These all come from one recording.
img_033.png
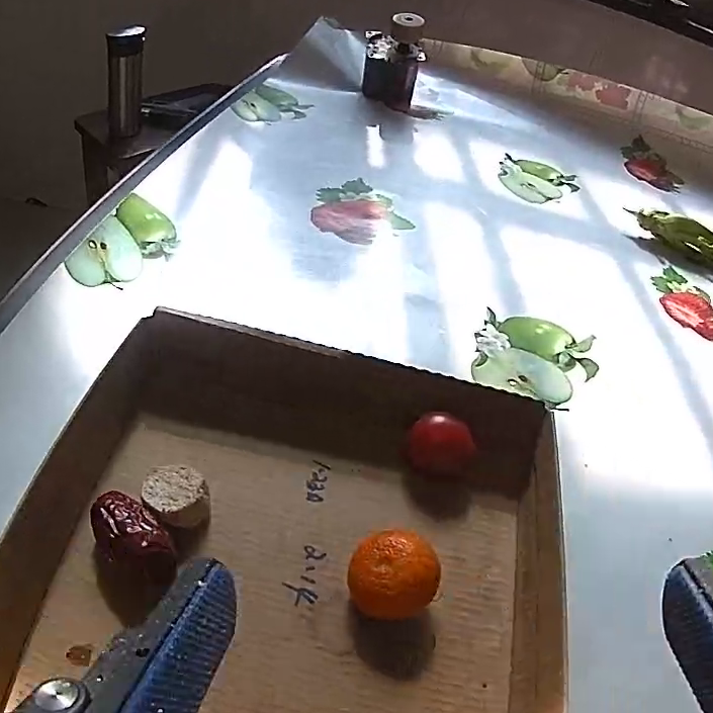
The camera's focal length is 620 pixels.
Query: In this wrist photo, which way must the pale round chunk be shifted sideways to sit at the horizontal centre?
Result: right
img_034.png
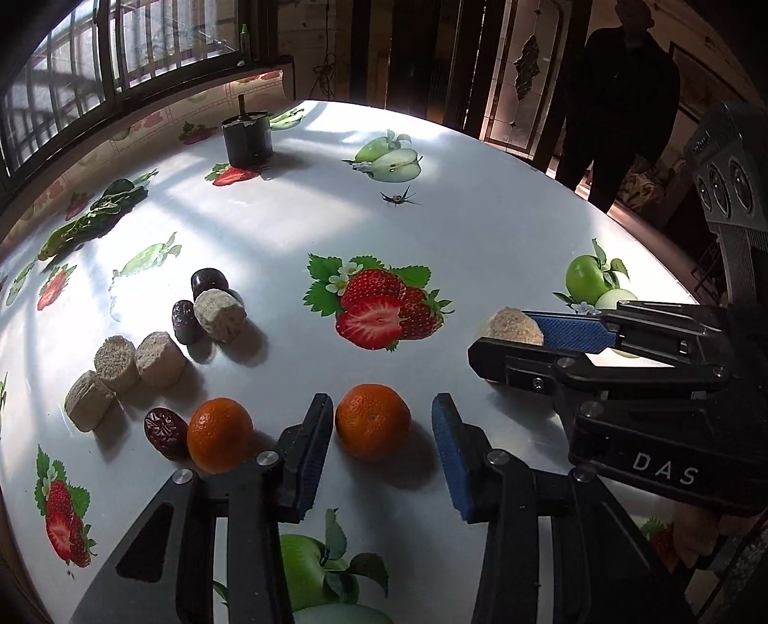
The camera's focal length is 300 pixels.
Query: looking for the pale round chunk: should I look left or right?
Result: left
